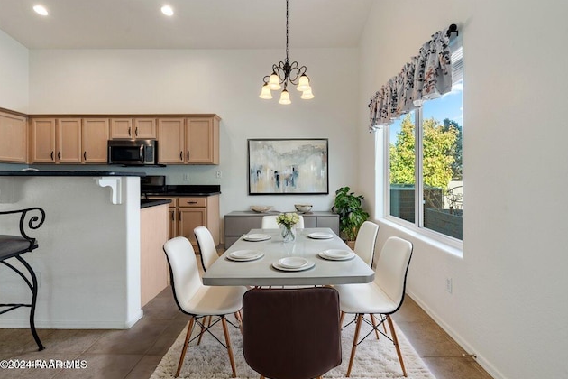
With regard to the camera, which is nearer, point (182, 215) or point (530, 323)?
point (530, 323)

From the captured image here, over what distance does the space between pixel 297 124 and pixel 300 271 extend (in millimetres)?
3647

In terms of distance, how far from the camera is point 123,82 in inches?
187

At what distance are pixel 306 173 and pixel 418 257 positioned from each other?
2532 millimetres

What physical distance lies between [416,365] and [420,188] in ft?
5.44

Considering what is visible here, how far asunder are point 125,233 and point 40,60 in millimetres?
4653

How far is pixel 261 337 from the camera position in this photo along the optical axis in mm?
1088

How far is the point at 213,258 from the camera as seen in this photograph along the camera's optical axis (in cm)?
227

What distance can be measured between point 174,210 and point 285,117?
7.77 ft

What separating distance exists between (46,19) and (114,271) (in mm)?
4394

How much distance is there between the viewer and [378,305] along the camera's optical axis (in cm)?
163

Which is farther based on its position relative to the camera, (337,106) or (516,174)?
(337,106)

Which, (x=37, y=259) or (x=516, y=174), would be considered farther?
(x=37, y=259)

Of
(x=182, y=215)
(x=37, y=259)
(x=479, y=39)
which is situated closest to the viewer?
(x=479, y=39)

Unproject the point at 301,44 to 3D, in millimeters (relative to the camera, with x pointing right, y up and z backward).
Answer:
(297, 2450, -4647)

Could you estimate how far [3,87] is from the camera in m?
4.37

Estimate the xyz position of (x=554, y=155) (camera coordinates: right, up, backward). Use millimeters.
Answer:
(1209, 151, -1218)

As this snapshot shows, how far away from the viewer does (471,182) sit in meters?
1.84

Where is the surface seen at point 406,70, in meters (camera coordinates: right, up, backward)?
(1.13, 1.09, -2.52)

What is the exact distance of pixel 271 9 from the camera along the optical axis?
3972 mm

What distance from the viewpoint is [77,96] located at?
477 cm

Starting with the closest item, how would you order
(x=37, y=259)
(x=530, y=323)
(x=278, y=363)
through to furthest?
(x=278, y=363)
(x=530, y=323)
(x=37, y=259)

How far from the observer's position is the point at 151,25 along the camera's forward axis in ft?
13.9
